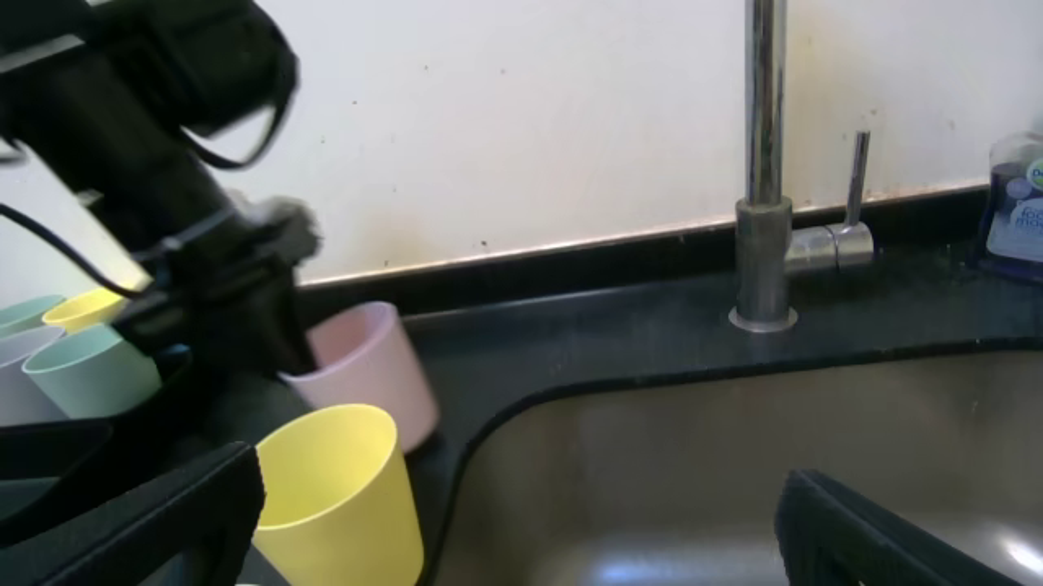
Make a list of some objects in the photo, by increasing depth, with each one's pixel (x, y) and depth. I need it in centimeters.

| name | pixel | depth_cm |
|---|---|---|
| yellow cup | [339, 508] | 21.5 |
| chrome faucet | [770, 251] | 37.9 |
| dish soap bottle | [1009, 243] | 40.5 |
| metal sink | [682, 484] | 41.5 |

